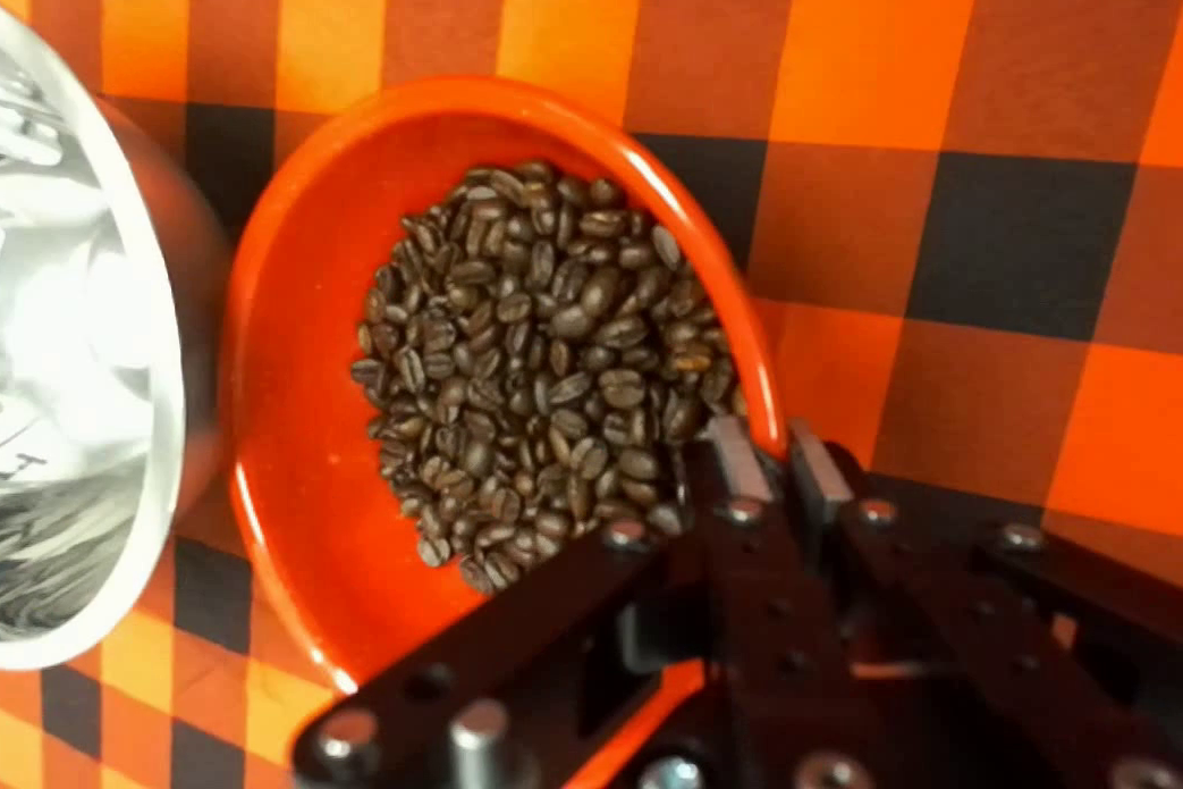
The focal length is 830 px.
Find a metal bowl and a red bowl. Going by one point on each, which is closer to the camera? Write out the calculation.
Metal bowl: at (47, 225), depth ~ 30.4 cm
Red bowl: at (364, 603), depth ~ 23.3 cm
Compare the depths: 23.3 < 30.4
Closer: red bowl
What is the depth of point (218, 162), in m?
0.296
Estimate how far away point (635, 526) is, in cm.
12.0
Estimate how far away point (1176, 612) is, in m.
0.107
